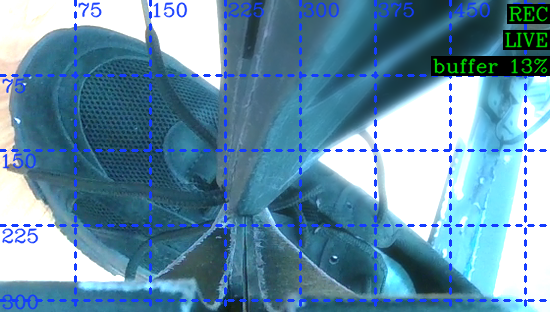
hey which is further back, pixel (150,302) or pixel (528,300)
pixel (528,300)

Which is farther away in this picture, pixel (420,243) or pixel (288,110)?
pixel (420,243)

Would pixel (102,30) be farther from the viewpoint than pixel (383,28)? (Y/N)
Y

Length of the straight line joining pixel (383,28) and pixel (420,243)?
approx. 18.3 cm

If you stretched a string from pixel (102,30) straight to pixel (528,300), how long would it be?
approx. 54.5 cm

